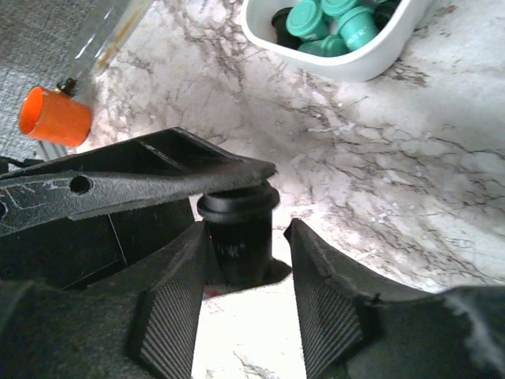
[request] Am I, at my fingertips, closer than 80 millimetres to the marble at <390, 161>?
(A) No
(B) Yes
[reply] (A) No
